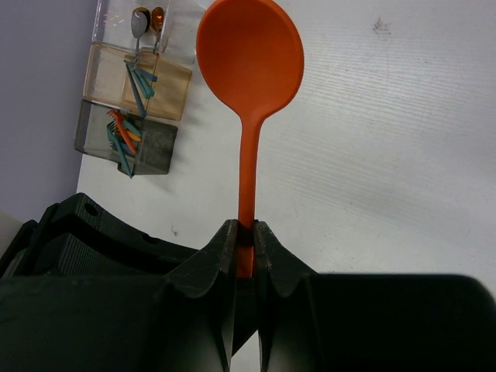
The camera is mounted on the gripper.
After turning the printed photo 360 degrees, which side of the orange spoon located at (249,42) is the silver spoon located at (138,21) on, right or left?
left
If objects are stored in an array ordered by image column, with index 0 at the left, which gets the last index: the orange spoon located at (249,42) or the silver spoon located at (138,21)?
the orange spoon
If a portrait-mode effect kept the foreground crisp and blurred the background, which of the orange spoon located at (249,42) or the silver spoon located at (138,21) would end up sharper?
the orange spoon
